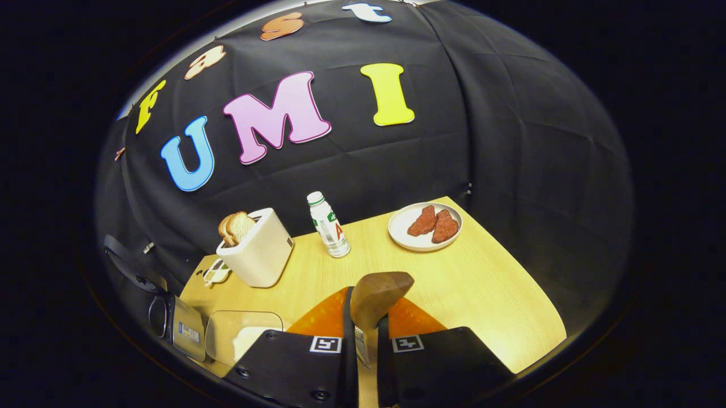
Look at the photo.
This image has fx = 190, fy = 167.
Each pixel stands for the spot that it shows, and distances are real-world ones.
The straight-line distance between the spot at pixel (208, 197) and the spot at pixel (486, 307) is 98.7 cm.
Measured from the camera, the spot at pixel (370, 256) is 46.7 cm away.
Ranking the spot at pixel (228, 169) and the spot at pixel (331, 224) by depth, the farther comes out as the spot at pixel (228, 169).
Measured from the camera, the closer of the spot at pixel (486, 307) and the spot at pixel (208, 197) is the spot at pixel (486, 307).
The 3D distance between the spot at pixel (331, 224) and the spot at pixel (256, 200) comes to 41.0 cm.
